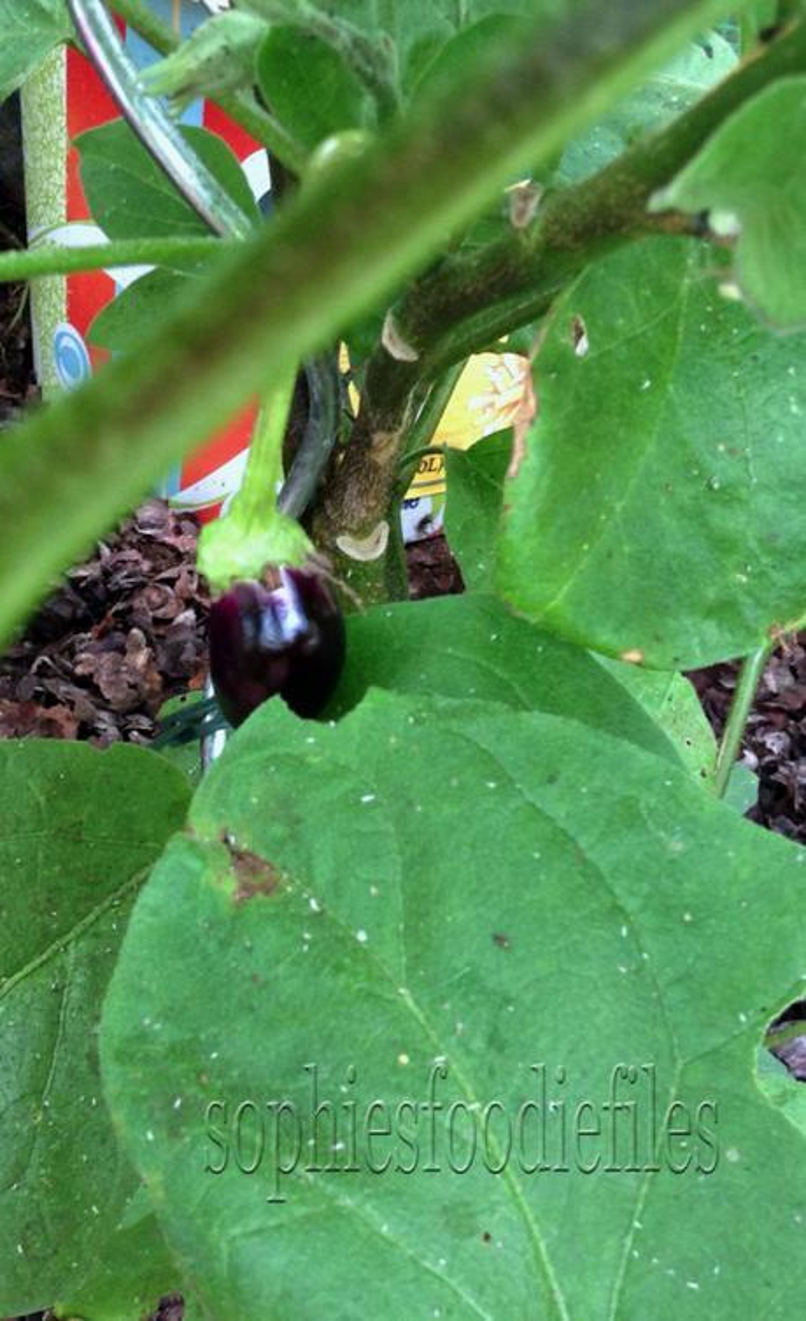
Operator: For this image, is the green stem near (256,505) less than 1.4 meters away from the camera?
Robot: yes
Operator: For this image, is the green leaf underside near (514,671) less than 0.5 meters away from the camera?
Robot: no
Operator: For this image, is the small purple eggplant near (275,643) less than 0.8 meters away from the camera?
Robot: yes
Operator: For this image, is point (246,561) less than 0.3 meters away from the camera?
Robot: no
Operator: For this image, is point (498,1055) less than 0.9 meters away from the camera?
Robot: yes
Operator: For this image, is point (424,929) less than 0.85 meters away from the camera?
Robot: yes
